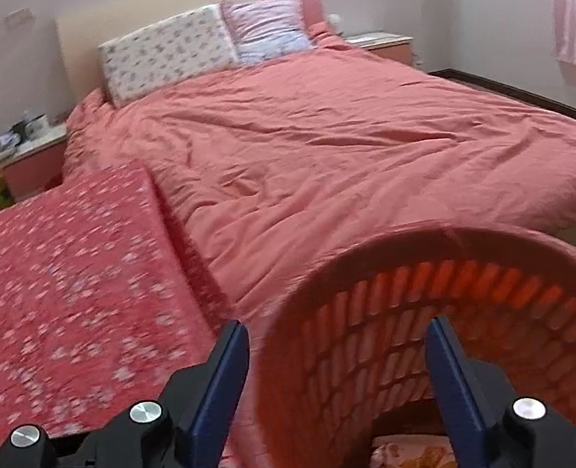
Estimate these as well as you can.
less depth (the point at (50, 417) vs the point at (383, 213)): The point at (50, 417)
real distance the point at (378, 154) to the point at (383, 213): 11 inches
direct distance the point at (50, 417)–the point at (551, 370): 15 inches
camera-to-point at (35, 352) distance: 10 inches
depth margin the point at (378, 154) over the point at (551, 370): 27 inches
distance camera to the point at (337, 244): 28 inches
